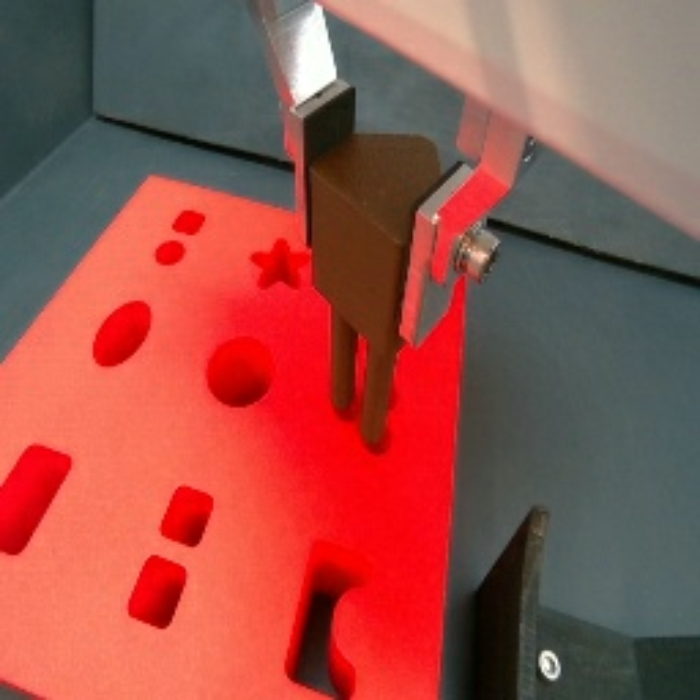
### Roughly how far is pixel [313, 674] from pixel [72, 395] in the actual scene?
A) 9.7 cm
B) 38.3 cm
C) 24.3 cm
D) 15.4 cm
D) 15.4 cm

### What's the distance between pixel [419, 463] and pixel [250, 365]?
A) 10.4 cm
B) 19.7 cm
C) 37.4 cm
A) 10.4 cm

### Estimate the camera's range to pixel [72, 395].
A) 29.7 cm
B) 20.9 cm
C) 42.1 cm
B) 20.9 cm

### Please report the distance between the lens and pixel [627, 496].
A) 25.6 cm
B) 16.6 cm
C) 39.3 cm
A) 25.6 cm

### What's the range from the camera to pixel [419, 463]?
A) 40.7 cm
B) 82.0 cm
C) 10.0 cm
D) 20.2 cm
D) 20.2 cm

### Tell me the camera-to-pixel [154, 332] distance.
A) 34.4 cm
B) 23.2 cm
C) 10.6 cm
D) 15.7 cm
B) 23.2 cm

